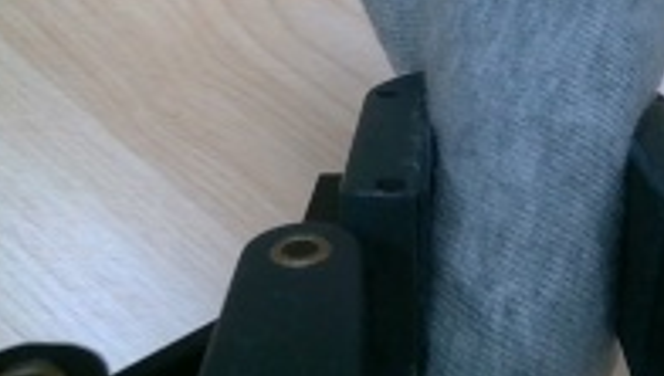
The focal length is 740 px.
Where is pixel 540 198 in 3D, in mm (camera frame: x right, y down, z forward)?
(23, 1, 79)

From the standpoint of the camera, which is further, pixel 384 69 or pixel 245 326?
pixel 384 69

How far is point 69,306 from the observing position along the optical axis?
0.524ft

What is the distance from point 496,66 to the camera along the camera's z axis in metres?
0.081

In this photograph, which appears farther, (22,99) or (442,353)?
(22,99)

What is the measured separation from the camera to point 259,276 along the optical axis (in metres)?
0.069

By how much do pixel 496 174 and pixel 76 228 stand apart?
0.108m

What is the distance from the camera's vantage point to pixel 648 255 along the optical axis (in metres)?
0.075

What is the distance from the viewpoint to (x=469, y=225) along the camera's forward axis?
0.270ft

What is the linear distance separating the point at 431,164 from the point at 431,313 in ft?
0.056

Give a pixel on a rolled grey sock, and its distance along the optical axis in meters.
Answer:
[530, 45], 0.079 meters

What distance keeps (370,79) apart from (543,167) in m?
0.082

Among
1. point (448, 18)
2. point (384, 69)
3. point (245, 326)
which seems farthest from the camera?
point (384, 69)

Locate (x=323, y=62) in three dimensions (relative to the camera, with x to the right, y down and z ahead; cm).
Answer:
(-0.1, -2.7, 16.1)

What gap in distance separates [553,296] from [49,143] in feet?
0.408

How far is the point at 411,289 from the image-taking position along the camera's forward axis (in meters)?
0.077

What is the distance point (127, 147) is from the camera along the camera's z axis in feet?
0.541

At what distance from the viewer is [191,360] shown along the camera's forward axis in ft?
0.239
